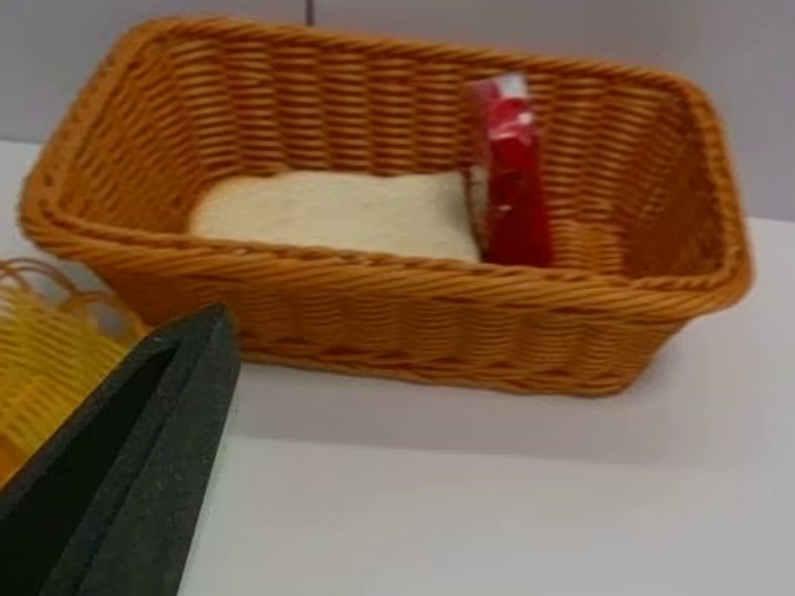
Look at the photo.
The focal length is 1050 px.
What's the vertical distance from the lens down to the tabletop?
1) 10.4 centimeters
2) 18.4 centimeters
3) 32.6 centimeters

3

